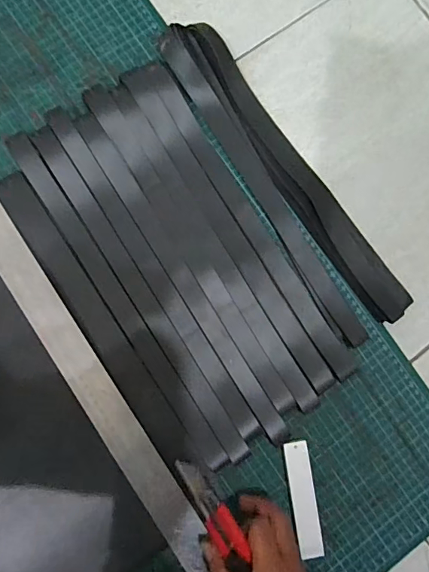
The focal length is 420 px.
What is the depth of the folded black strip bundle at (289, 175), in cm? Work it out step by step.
Edges: (169, 26), (387, 321)
Real size ≈ 40.9 cm
Size in the image = sqrt((387 - 169)^2 + (321 - 26)^2) = 367 px
Distance from the camera = focal length * real size / size in the image = 420 * 40.9 / 367 = 46.8 cm
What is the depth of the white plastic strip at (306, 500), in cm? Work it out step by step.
Edges: (294, 441), (313, 559)
Real size ≈ 12.7 cm
Size in the image = sqrt((313 - 294)^2 + (559 - 441)^2) = 120 px
Distance from the camera = focal length * real size / size in the image = 420 * 12.7 / 120 = 44.5 cm
